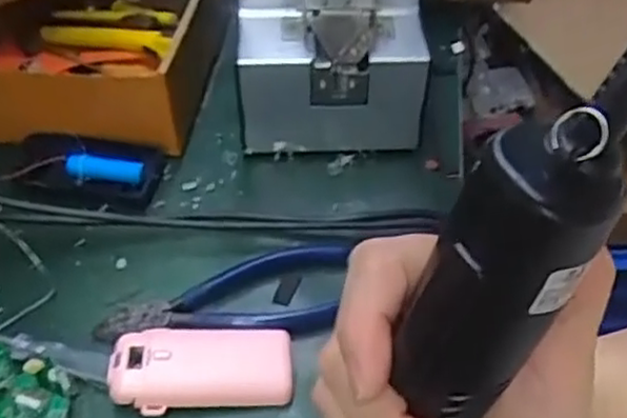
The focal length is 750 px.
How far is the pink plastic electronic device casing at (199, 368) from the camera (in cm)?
40.3
